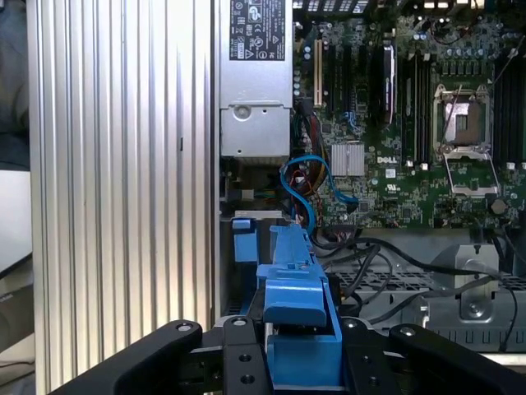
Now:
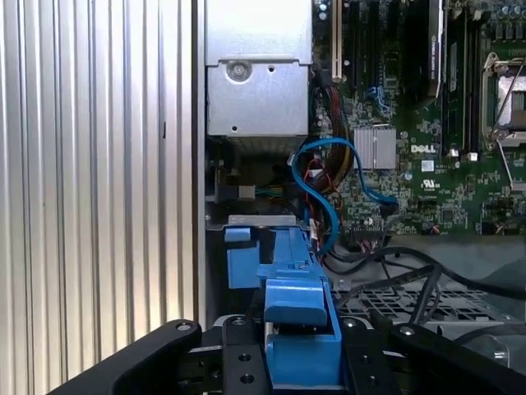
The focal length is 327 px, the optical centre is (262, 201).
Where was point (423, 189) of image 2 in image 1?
[387, 192]
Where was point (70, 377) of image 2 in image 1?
[106, 342]
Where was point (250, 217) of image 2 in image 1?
[250, 212]
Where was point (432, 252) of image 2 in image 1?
[395, 242]
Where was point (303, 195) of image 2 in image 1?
[290, 197]
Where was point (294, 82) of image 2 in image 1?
[280, 120]
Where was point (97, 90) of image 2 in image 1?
[128, 113]
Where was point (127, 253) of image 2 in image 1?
[152, 242]
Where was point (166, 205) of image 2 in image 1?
[183, 204]
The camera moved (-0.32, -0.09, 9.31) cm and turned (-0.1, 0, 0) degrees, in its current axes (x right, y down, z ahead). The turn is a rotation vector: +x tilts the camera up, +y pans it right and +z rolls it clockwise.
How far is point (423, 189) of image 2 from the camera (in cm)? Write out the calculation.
Match in image 1: (387, 192)
Lens distortion: small
Without the rotation = (387, 192) rotated by (0.1, 0, 0) degrees = (387, 191)
Shift in x = 387 - 423 = -36 px
Pixels from centre = 387 - 262 = 125 px
Depth = (focal length * move right - pixels from centre * move ahead) / shift = (327 * (-0.32) - 125 * 9.31) / (-36) = (-104.64 - 1163.75) / (-36) = -1268.39 / (-36) = 35.2 cm
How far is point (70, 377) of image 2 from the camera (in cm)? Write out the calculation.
Match in image 1: (106, 342)
Lens distortion: small
Without the rotation = (106, 342) rotated by (0.1, 0, 0) degrees = (106, 341)
Shift in x = 106 - 70 = 36 px
Pixels from centre = 106 - 262 = -156 px
Depth = (focal length * move right - pixels from centre * move ahead) / shift = (327 * (-0.32) - (-156) * 9.31) / 36 = (-104.64 - (-1452.36)) / 36 = 1347.72 / 36 = 37.4 cm
